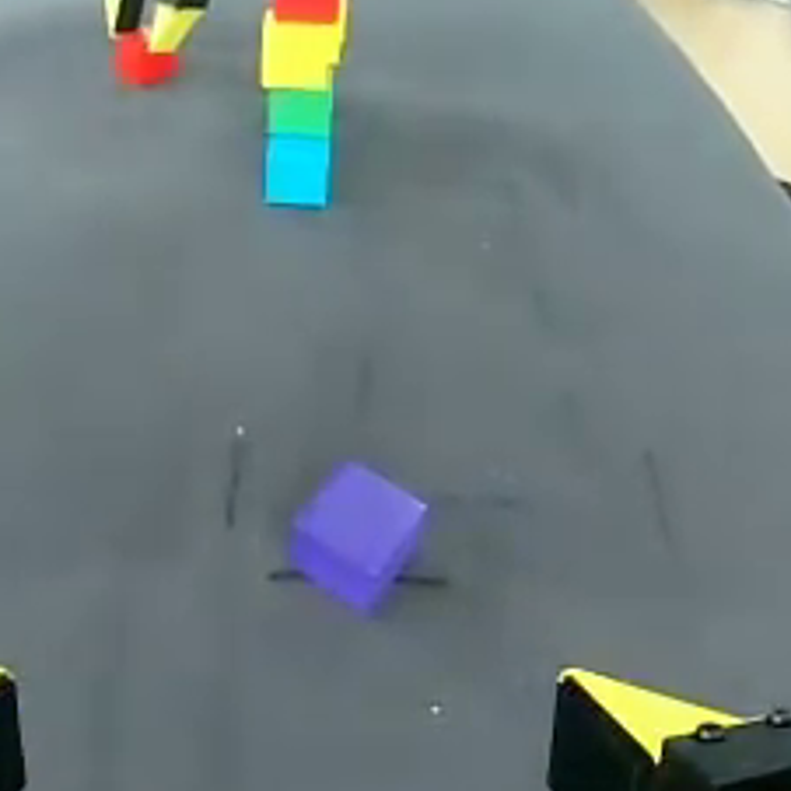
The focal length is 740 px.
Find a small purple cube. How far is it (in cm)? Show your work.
Position in the image: (355, 533)
Edge pixels: (310, 503), (403, 566)
Apparent size = √((403 − 310)² + (566 − 503)²) = 112 px
Physical size ≈ 3.3 cm
Distance = focal length × physical size ÷ apparent size = 740 × 3.3 ÷ 112 = 21.8 cm
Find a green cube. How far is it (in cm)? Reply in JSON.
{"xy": [295, 113], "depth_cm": 32.9}
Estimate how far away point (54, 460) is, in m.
0.260
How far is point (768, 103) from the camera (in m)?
2.269
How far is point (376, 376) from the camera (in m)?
0.290
